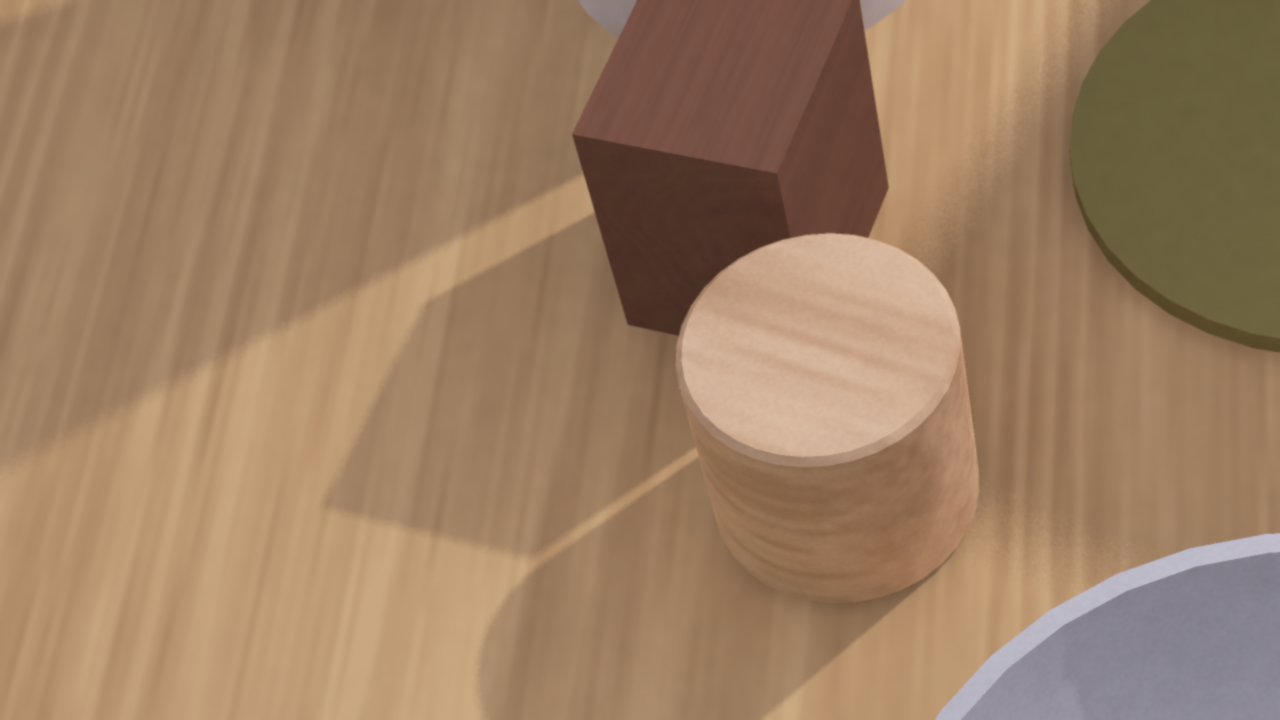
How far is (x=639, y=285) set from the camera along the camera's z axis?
469 mm

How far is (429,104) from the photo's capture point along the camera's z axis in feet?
1.699

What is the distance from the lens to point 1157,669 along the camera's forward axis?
1.303 ft

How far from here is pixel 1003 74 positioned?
0.499m

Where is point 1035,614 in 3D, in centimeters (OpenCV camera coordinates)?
(6.1, 3.9, 43.5)

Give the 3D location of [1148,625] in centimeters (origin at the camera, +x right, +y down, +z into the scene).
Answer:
(7.1, 3.7, 39.4)

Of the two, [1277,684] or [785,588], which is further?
[785,588]

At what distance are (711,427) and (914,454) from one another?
3.0 cm

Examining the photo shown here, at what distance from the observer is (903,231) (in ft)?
1.583

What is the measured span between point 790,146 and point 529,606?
3.35 inches

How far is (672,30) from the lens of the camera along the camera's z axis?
0.449 m

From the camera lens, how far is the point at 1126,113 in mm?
484

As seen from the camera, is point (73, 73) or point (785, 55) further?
point (73, 73)

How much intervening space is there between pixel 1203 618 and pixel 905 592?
0.196 ft

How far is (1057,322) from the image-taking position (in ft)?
1.530

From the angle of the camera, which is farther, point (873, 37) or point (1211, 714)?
point (873, 37)

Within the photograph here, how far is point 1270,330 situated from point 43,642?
20.6cm
